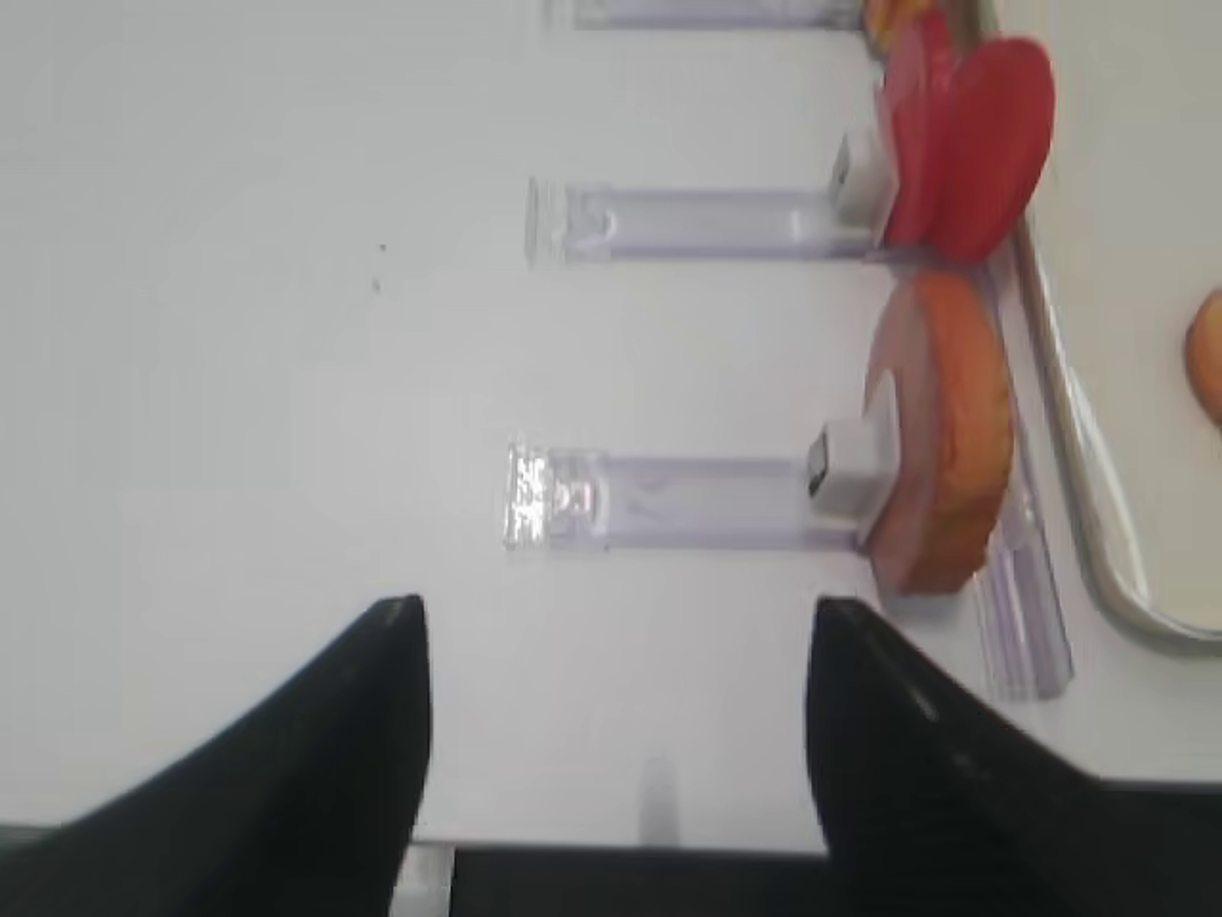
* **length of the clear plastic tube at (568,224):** 13.4 cm
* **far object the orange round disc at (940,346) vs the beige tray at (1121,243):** the beige tray
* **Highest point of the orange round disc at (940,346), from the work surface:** 10.1 cm
